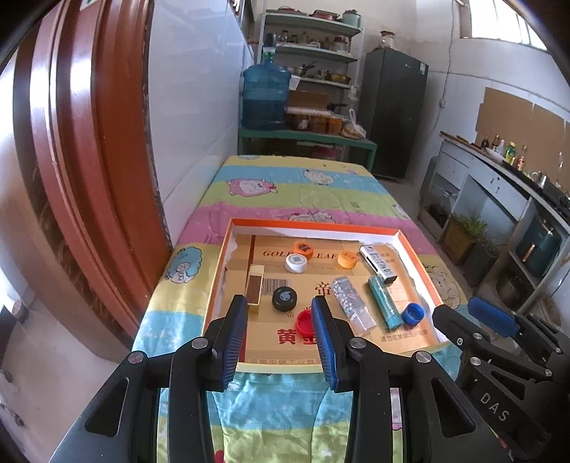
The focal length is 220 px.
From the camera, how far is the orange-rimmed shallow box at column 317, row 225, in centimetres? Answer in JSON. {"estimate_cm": 35.7}
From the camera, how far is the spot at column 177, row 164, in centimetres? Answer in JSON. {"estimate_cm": 32.8}
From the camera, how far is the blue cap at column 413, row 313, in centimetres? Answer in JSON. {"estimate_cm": 25.1}
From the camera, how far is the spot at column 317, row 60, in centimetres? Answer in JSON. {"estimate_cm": 175.0}
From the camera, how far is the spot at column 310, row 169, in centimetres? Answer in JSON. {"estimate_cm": 65.7}
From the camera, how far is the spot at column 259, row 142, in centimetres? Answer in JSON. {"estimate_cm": 184.4}
